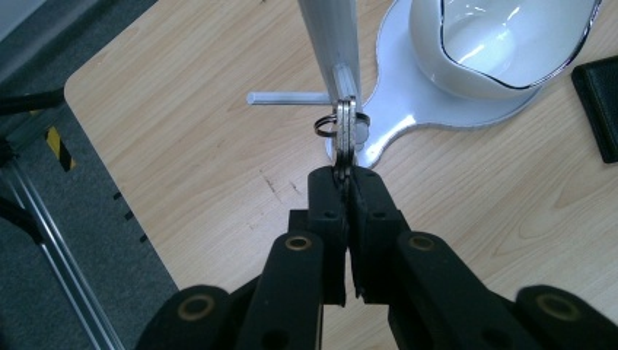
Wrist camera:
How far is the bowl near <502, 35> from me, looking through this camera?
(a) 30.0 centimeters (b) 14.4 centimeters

(a) 30.0 centimeters

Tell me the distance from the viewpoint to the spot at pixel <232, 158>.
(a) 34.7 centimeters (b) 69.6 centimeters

(a) 34.7 centimeters

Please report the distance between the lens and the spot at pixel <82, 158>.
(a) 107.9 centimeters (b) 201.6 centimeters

(a) 107.9 centimeters

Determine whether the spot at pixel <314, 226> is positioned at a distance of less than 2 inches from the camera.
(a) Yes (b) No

(b) No

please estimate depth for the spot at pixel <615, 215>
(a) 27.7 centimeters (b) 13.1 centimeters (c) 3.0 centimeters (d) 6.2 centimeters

(a) 27.7 centimeters

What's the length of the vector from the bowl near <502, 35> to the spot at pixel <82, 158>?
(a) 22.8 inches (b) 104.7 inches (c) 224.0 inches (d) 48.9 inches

(d) 48.9 inches

